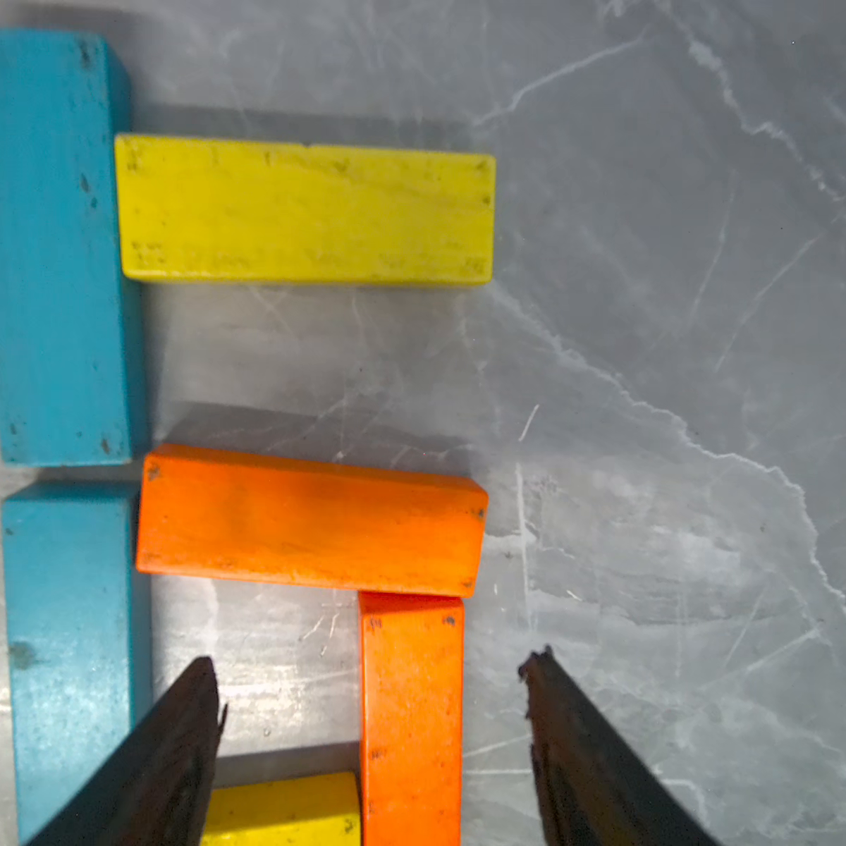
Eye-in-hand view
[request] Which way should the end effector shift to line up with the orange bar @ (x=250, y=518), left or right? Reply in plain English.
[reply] The orange bar @ (x=250, y=518) is positioned to the gripper's left.
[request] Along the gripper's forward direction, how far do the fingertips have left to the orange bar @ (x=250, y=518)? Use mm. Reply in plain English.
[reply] The forward offset of the orange bar @ (x=250, y=518) from the gripper's fingertips along the approach axis is 36 millimetres.
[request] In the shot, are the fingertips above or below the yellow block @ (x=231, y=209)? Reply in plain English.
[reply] In the shot, the fingertips are below the yellow block @ (x=231, y=209).
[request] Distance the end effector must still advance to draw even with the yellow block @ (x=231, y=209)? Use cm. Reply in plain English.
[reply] In the pointing direction, the distance still to close between the jaws and the yellow block @ (x=231, y=209) is 5.7 centimetres.
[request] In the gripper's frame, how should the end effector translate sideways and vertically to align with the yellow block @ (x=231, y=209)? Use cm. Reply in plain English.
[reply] The in-plane displacement from the gripper axis to the yellow block @ (x=231, y=209) amounts to 3.5 centimetres left and 7.8 centimetres up.
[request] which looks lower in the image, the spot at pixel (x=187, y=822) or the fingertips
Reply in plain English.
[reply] In the image, the spot at pixel (x=187, y=822) appears lower than the fingertips.
